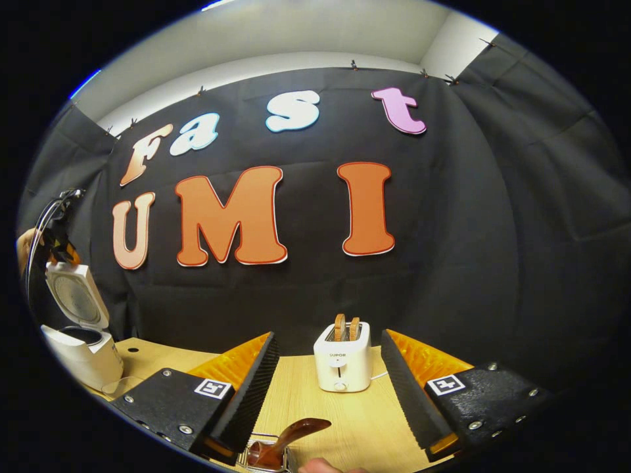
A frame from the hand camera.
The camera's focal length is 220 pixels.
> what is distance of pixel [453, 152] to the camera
Approximately 0.614 m.
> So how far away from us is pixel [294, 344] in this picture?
Around 0.642 m.
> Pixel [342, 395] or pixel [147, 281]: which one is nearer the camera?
The closer one is pixel [342, 395].
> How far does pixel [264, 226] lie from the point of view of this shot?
Depth: 0.637 m.
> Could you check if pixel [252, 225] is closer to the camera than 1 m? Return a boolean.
True
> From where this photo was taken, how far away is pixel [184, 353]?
Depth: 0.615 m.
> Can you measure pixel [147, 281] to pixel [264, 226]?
I'd say 0.571 m.
